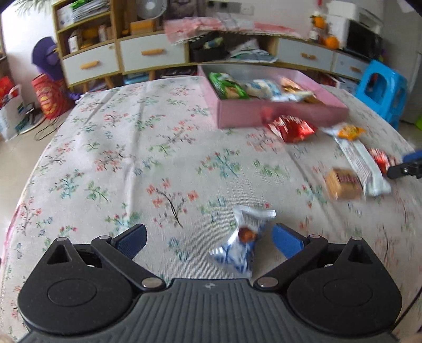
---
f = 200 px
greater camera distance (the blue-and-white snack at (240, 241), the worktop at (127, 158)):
the worktop
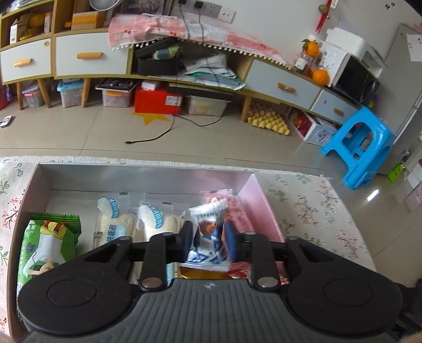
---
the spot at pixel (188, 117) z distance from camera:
944mm
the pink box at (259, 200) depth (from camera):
217mm
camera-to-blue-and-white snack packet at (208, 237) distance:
137mm
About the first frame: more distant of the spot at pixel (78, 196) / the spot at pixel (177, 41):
the spot at pixel (177, 41)
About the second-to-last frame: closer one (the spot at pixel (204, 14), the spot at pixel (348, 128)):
the spot at pixel (348, 128)
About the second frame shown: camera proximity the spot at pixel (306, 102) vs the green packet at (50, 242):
the green packet at (50, 242)
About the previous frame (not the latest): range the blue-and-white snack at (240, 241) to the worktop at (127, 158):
171mm
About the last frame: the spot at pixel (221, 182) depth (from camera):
231mm
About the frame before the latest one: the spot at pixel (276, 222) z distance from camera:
173mm
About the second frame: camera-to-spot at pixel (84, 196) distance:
184mm
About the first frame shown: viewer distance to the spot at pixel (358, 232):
159mm
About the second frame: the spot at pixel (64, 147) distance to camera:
617mm
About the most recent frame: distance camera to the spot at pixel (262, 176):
301mm
